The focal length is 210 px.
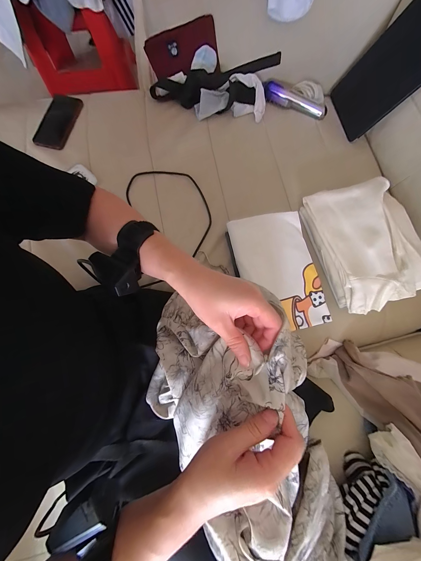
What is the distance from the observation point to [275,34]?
1.737 ft

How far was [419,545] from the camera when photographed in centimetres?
29.9

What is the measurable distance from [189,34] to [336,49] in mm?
388

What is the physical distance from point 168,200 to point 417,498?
764mm

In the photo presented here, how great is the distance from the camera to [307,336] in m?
0.497

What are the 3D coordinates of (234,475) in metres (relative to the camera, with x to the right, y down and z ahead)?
(0.019, 0.158, 0.173)

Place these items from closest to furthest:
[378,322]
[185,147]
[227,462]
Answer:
[227,462] → [378,322] → [185,147]

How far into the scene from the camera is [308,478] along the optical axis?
296 mm

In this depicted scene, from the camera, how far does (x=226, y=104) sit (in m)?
0.579

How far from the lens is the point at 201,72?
0.556 m

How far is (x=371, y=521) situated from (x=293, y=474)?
0.684ft

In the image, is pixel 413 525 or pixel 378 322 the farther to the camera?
pixel 378 322

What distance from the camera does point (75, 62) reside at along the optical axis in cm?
116.7

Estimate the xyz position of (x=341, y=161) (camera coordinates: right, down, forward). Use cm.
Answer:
(37.5, -34.1, 60.7)

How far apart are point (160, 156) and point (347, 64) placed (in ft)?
1.939

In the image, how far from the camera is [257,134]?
1.958 ft

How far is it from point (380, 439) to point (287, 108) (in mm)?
825

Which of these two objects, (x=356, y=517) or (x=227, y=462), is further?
(x=356, y=517)

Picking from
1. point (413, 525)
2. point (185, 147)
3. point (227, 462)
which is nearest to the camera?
point (227, 462)

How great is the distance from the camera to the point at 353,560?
1.044 ft

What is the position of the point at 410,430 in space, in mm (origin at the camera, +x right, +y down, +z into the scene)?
(349, 261, 369)

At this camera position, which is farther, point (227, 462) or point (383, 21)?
point (383, 21)

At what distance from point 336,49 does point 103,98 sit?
0.658 metres
